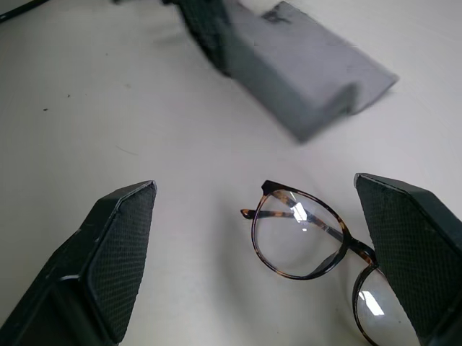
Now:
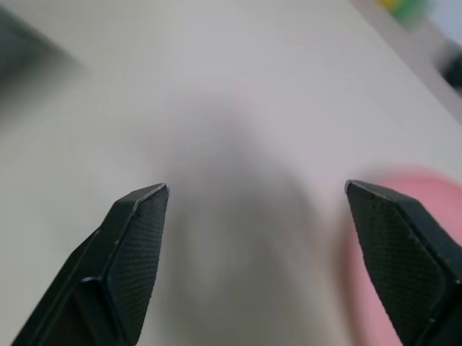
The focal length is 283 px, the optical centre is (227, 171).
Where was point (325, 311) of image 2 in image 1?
out of view
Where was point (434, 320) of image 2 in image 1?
on the gripper
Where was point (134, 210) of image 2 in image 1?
on the gripper
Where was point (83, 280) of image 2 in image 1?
on the gripper
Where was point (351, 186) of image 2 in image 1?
on the gripper
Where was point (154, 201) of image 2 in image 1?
on the gripper
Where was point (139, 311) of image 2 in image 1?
on the gripper
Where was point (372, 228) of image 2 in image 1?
on the gripper
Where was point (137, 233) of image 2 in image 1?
on the gripper
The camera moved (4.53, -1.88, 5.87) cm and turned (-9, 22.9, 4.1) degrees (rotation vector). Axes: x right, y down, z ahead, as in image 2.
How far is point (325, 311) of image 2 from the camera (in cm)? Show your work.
Same point in image 1: out of view, so can't triangulate
Depth ~ 14.8 cm
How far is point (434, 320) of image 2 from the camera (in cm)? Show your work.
Same point in image 1: it moves with the camera, so can't triangulate
Depth ~ 5.9 cm
